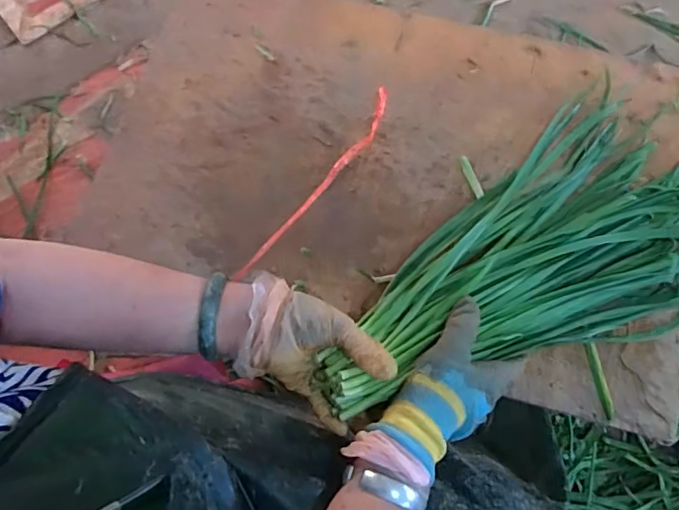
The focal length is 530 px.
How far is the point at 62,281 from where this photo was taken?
0.367 meters

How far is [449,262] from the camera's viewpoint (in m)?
0.457

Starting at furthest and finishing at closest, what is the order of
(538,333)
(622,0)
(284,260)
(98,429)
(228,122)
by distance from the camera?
(622,0) > (228,122) > (284,260) > (538,333) > (98,429)

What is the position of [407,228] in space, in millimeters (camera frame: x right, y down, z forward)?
(70, -27, 540)

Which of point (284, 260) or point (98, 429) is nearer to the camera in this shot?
point (98, 429)

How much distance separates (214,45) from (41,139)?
54.4cm

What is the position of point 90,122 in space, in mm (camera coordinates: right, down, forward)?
(-453, -241, 1008)

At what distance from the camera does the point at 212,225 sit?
563 mm

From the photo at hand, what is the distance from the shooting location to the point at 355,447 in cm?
35.4

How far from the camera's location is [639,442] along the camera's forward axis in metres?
0.754

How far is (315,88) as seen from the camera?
0.604 meters

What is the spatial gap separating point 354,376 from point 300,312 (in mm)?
62

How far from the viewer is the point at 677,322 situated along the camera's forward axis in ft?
1.573

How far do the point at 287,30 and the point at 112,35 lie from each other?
0.631 m

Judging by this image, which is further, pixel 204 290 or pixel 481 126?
pixel 481 126

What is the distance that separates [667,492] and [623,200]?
0.483 m

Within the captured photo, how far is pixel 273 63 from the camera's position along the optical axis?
0.621 meters

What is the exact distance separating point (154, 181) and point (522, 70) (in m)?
0.424

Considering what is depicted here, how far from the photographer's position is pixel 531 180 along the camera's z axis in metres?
0.527

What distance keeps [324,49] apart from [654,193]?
389 mm

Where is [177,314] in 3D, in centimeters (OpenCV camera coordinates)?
(-11.5, 4.3, 38.3)

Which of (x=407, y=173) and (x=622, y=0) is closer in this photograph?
(x=407, y=173)

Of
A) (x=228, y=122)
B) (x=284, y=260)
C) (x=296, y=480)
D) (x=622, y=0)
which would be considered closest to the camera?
(x=296, y=480)
